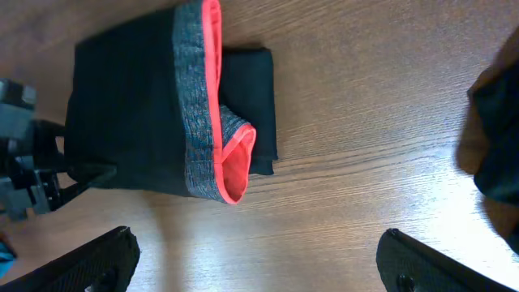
lateral and vertical gripper move to the black cloth @ (496, 97) (cm) ... right 23, up 1
